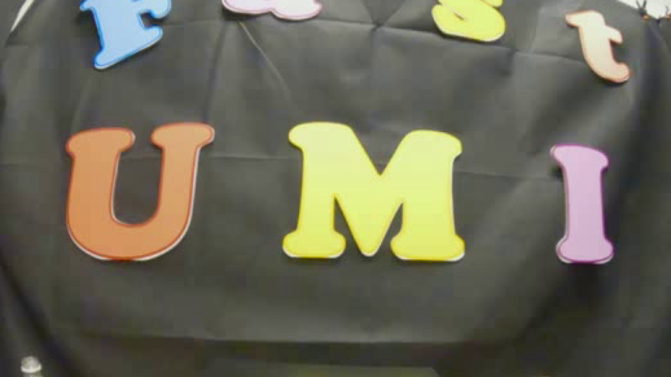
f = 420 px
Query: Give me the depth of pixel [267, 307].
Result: 71.3 centimeters.
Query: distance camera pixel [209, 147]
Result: 82.2 centimeters.
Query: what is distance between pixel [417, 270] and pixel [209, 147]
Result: 48.9 centimeters.
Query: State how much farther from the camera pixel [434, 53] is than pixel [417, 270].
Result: 18.2 centimeters.
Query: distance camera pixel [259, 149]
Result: 83.1 centimeters.
